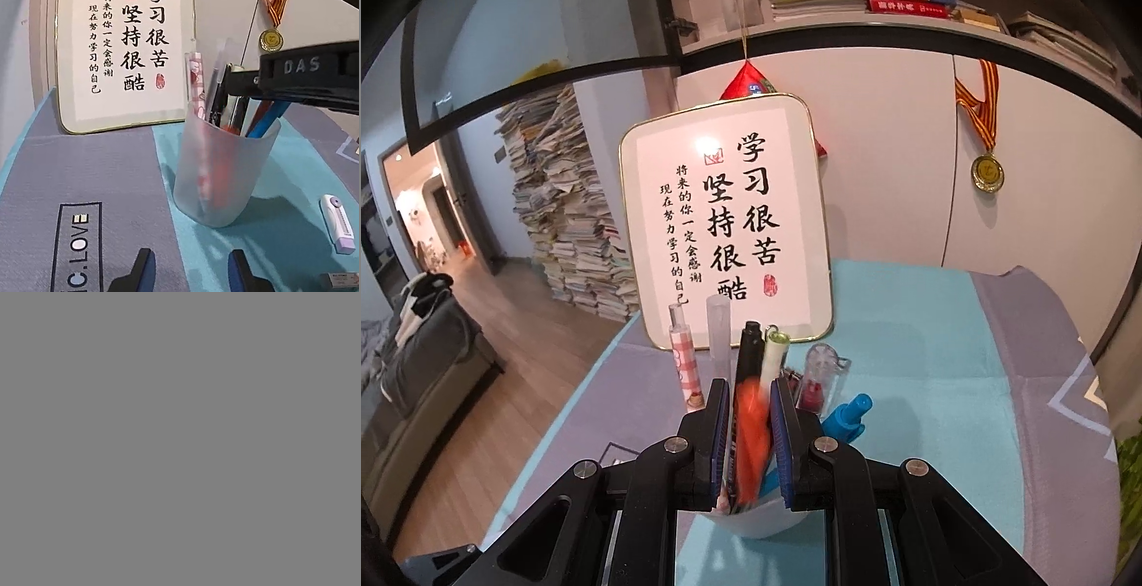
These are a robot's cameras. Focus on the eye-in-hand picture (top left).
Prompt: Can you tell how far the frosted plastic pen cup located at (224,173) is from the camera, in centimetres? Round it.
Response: 19

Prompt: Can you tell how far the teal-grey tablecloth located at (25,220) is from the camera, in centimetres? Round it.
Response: 19

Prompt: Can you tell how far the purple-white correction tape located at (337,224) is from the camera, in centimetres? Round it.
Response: 22

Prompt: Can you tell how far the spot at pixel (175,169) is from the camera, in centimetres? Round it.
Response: 28

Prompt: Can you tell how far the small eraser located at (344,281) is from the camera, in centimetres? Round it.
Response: 17

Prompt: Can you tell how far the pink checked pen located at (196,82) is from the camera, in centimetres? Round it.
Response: 19

